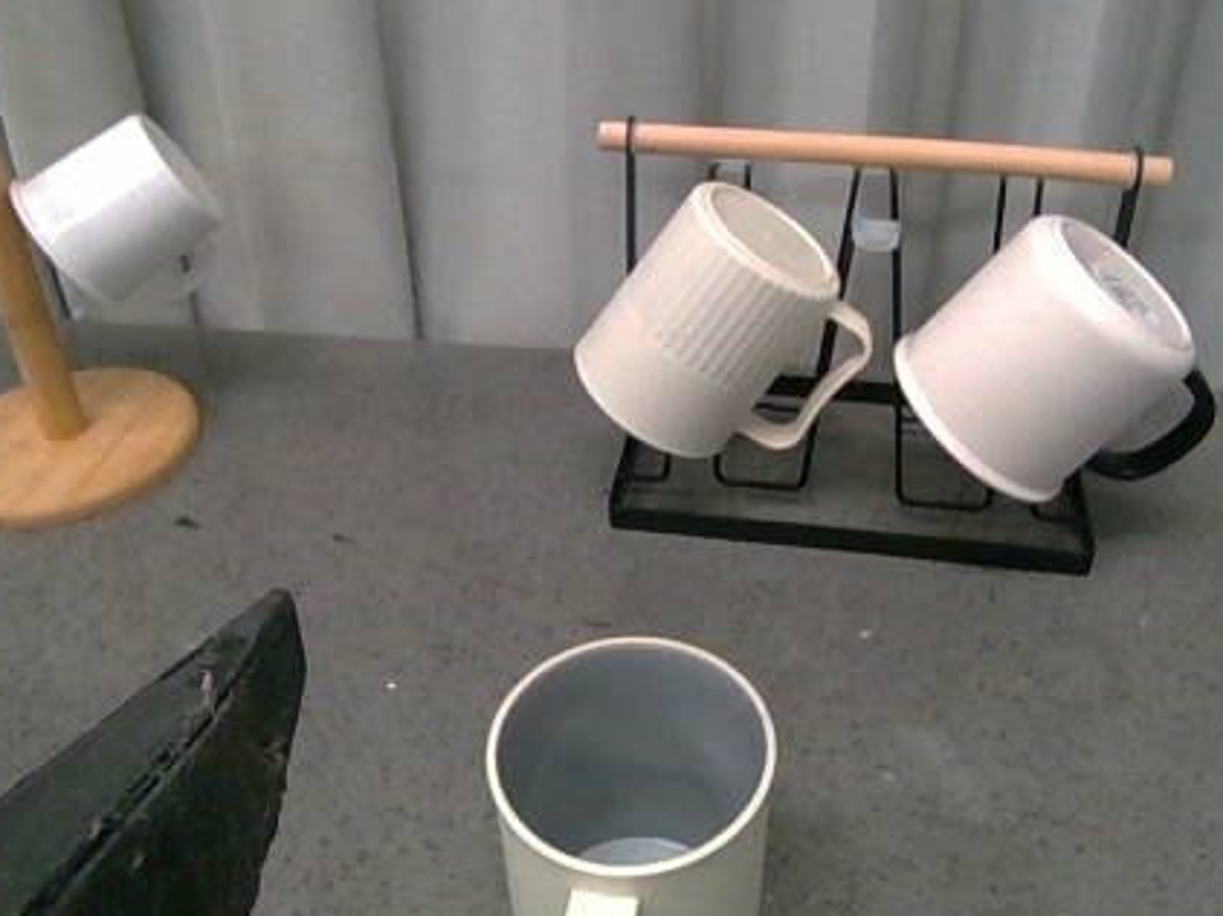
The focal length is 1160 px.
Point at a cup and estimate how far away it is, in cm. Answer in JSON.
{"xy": [630, 827], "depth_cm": 40.2}
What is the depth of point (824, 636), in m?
0.49
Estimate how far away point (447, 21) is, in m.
0.61
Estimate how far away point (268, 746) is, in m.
0.09
